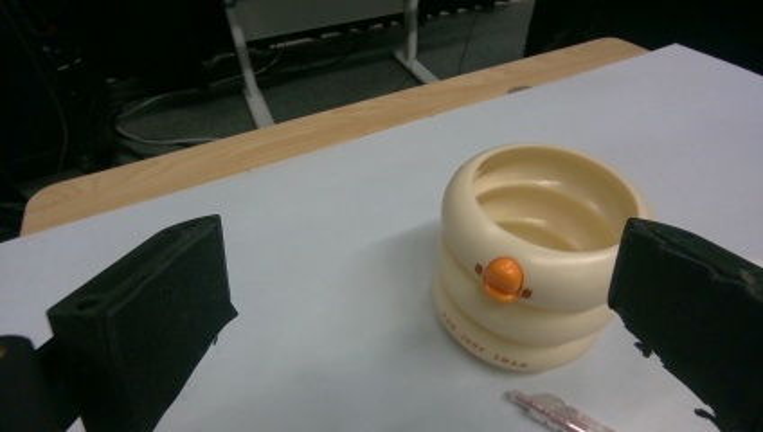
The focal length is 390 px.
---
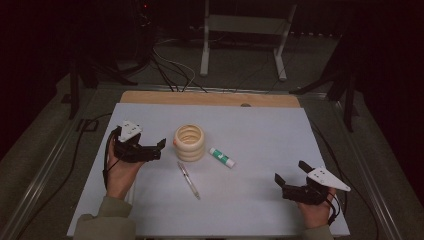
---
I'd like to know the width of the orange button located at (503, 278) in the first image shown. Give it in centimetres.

1.7 cm

